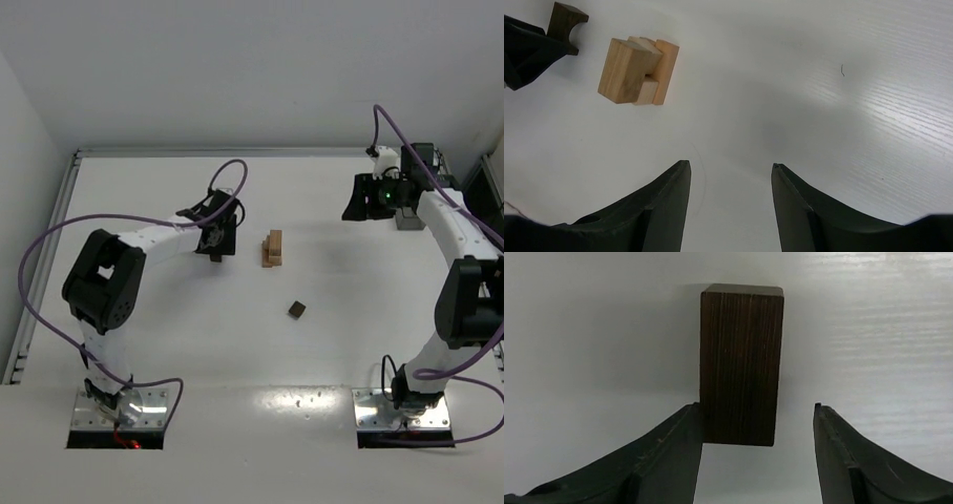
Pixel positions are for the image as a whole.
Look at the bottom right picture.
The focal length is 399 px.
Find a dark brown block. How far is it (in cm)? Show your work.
Pixel: (740, 351)
Edges: (700, 364), (780, 365)
Apparent size = √((780 − 700)² + (365 − 364)²) = 80 px
Physical size ≈ 2.8 cm
Depth = focal length × physical size ÷ apparent size = 399 × 2.8 ÷ 80 = 14.0 cm
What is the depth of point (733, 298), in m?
0.133
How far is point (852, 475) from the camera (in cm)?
8.1
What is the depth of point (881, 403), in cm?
18.3
